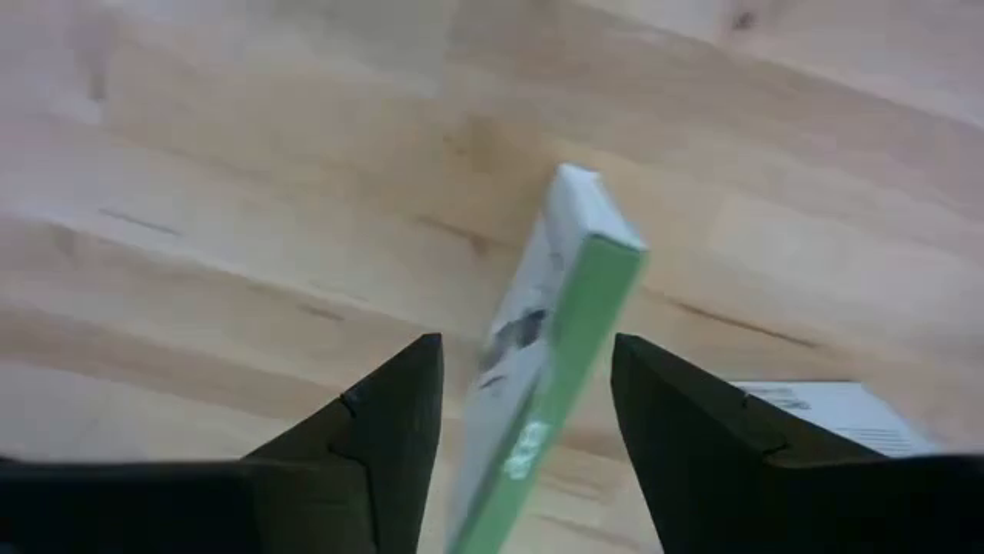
Ignoring sideways offset, the box seen at column 555, row 347 is ahead of the fingertips along the gripper's axis by 0.7 cm.
